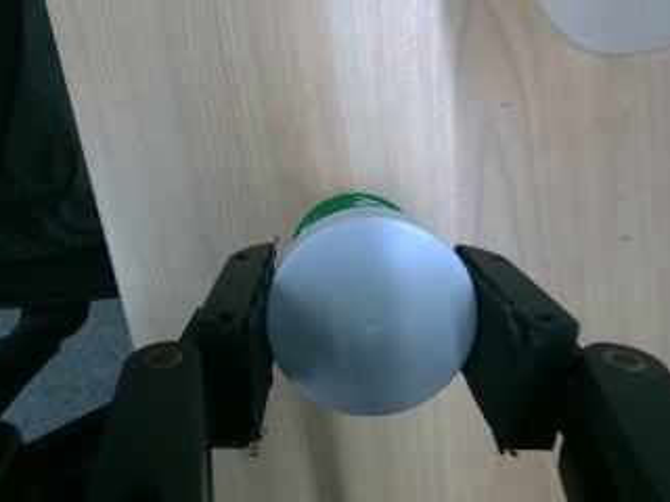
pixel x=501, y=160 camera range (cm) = 15.1
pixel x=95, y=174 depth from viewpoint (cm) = 15.2
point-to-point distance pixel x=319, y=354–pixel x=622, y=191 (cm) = 12.7
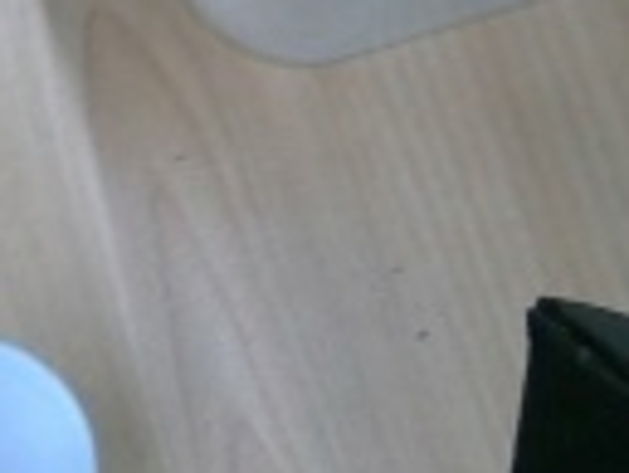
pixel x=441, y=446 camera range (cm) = 22.4
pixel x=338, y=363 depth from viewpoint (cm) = 22.1
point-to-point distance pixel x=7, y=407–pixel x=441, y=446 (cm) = 10.4
